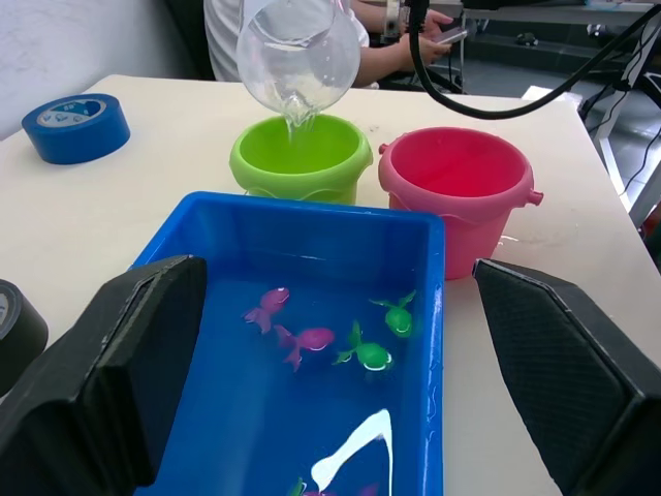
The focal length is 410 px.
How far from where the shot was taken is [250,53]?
0.333 m

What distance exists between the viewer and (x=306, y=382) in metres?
0.269

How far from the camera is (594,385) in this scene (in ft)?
0.202

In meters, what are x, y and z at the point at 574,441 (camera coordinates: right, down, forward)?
(0.041, 0.032, 0.066)

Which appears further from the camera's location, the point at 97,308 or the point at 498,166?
the point at 498,166

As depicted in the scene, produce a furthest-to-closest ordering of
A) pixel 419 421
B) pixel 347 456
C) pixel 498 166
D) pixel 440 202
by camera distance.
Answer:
pixel 498 166
pixel 440 202
pixel 347 456
pixel 419 421

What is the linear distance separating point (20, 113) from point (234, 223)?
0.501m

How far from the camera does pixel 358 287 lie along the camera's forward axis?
31.7 centimetres

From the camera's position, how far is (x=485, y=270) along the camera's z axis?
9.5 centimetres

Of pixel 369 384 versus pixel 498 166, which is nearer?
pixel 369 384

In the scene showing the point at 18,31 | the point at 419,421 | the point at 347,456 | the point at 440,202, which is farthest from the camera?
the point at 18,31

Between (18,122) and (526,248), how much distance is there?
0.702m

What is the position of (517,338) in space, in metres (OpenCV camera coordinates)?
(0.039, 0.019, 0.082)

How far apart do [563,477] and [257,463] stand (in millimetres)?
204

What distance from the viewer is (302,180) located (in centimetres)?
31.0

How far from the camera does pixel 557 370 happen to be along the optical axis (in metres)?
0.070

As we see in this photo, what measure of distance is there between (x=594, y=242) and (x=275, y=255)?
0.306 m

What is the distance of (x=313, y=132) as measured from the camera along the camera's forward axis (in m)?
0.388

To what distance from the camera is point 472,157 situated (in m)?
0.362

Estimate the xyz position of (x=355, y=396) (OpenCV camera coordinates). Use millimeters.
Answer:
(18, 96, 260)

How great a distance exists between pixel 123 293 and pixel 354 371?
0.730ft

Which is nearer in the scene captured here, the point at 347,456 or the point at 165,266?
the point at 165,266

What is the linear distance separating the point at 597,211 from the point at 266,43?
36.9 cm
